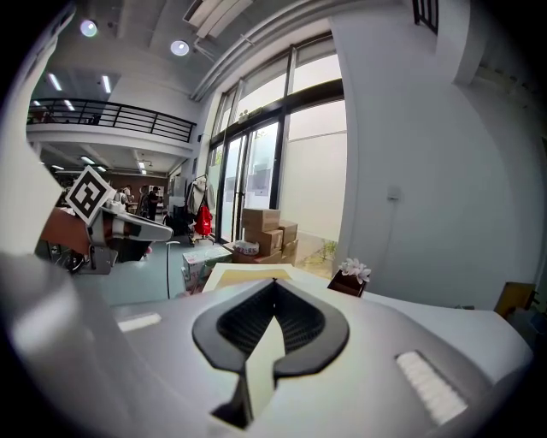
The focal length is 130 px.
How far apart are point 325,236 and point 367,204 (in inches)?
23.94

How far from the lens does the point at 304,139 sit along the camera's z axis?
1.525 meters

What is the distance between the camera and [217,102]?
3069 mm

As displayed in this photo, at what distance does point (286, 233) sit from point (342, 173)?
0.853 metres

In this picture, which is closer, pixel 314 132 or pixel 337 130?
pixel 337 130

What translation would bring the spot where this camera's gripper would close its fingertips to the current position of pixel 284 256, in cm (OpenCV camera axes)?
(9.7, 34.5, 103.1)

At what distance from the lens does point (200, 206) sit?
2.453 m

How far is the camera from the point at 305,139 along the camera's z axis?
4.988ft

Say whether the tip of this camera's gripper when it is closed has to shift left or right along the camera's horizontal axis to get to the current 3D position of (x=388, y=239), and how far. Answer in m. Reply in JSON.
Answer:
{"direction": "right", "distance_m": 0.834}

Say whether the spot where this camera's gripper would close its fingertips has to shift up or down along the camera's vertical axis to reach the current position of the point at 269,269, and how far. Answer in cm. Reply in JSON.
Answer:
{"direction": "down", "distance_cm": 17.0}

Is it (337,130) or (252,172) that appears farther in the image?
(252,172)

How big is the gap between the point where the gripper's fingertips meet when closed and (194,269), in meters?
0.847

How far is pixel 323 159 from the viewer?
53.61 inches

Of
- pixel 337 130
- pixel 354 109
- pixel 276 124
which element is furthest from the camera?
pixel 276 124

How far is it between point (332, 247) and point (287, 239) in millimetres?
521

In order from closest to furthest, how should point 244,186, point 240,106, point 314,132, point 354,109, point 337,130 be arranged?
1. point 354,109
2. point 337,130
3. point 314,132
4. point 244,186
5. point 240,106

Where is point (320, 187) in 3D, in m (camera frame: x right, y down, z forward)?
(0.523, -0.279, 1.384)

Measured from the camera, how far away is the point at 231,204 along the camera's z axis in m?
2.512

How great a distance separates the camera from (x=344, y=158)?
3.948ft

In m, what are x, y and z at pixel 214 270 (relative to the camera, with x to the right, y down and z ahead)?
(-0.215, 0.211, 0.419)

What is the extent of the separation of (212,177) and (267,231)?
9.139ft

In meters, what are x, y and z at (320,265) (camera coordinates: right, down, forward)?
(0.528, 0.612, 1.377)

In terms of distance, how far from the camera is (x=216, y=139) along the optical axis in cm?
293.0

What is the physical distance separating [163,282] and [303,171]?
218.9cm

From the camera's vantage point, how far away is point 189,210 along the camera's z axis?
238.2 centimetres

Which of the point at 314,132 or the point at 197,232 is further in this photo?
the point at 197,232

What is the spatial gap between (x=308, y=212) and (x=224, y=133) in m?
2.733
